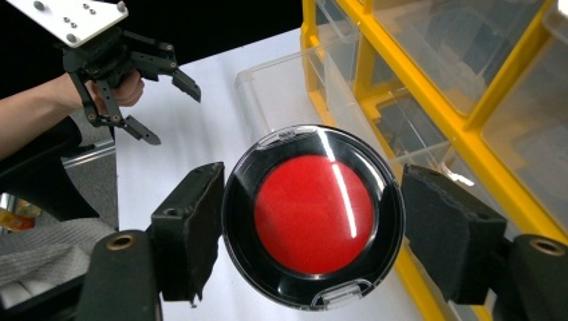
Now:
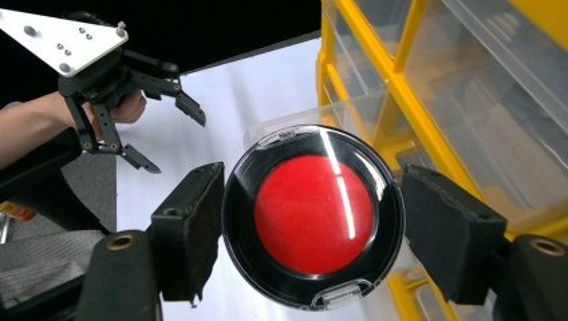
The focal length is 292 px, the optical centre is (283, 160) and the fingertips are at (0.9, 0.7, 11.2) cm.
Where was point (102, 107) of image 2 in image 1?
[104, 82]
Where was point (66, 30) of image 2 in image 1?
[72, 5]
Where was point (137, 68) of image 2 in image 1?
[135, 48]
